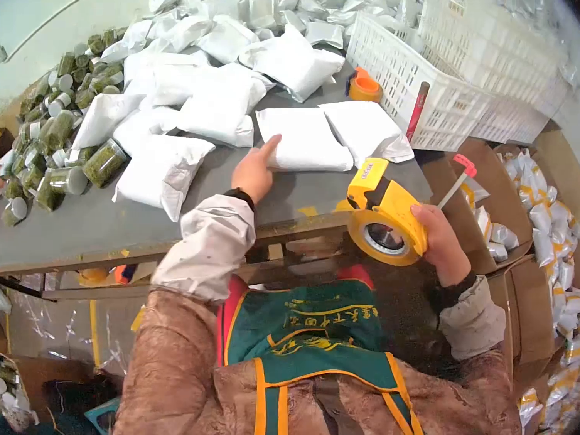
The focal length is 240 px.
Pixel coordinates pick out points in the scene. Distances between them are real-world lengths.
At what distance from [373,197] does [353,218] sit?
3.44 inches

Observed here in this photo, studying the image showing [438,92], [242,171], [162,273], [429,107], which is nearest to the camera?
[162,273]

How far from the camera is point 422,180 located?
0.568 metres

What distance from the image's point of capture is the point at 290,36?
0.540 metres

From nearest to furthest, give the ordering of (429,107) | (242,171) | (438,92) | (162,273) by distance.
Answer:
(162,273)
(242,171)
(438,92)
(429,107)

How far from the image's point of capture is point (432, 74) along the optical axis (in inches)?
17.31

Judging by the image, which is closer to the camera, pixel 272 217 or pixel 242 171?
pixel 242 171

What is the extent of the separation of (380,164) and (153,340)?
0.355m

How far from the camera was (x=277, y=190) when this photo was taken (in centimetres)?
52.8

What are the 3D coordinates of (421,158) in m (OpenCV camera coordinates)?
(0.547, -0.246, 0.854)

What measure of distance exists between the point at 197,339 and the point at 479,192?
4.580 ft

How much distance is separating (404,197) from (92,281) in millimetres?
1111

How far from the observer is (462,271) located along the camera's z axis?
0.302m

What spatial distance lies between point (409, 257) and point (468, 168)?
49.2 cm

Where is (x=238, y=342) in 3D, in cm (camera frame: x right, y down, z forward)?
(-12.2, 30.5, 51.1)

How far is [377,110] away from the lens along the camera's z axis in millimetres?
533

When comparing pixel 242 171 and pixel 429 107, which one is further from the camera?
pixel 429 107

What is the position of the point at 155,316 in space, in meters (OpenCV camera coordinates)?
(-0.147, 0.109, 0.213)

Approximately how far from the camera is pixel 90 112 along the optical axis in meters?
0.403

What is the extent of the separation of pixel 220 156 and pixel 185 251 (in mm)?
334

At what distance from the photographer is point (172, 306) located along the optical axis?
0.239m

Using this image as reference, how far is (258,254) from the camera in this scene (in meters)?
0.996
